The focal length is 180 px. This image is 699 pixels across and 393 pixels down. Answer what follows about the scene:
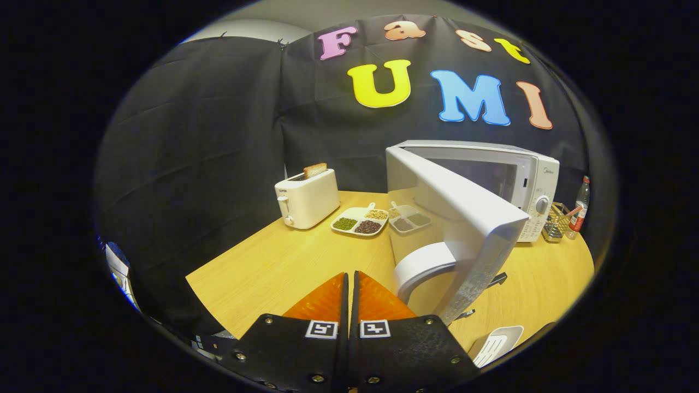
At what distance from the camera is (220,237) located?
0.65 metres

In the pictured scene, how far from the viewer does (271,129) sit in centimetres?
80.1

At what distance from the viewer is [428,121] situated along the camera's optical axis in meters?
0.64

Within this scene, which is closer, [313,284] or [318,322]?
[318,322]

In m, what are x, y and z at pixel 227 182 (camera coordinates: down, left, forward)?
(-0.110, 0.576, 0.663)

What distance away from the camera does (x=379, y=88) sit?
0.65 meters

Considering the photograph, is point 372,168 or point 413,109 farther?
point 372,168

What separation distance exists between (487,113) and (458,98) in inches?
5.89

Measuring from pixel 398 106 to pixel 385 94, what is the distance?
95 millimetres

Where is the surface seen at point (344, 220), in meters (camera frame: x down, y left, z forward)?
(0.060, 0.030, 0.555)

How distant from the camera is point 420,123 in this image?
658 mm

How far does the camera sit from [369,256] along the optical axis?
382 mm

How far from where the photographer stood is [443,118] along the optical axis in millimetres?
606

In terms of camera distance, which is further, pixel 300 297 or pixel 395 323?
pixel 300 297

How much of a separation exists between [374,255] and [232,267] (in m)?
0.37

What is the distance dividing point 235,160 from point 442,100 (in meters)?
0.97

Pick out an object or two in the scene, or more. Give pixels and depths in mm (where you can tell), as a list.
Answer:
- curved white handle [423, 267]
- white microwave [533, 177]
- plastic bottle [580, 207]
- wooden table [273, 267]: 363 mm
- wire basket [555, 221]
- white slotted utensil [494, 345]

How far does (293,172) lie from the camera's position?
96.4cm
